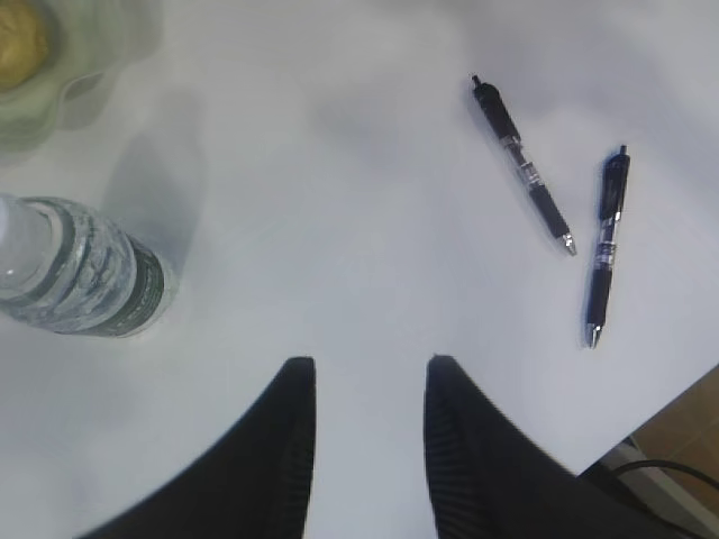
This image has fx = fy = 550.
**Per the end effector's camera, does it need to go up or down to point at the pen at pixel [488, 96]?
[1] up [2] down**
[1] up

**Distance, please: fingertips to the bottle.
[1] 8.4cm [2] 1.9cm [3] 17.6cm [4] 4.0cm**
[3] 17.6cm

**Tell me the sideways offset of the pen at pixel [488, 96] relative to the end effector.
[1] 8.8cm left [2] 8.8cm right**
[2] 8.8cm right

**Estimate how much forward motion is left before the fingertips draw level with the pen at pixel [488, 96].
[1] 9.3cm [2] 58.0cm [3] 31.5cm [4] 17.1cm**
[3] 31.5cm

